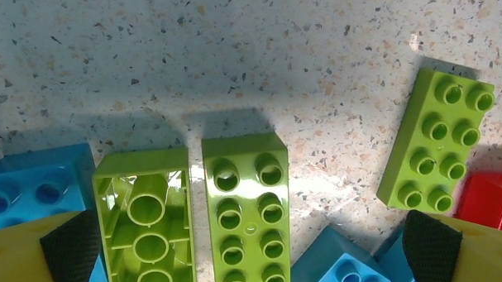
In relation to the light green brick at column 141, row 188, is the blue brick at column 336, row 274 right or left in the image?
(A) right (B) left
(A) right

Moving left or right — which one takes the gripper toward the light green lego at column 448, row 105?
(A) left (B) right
(B) right

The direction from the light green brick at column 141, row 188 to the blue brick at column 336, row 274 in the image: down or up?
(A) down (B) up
(A) down

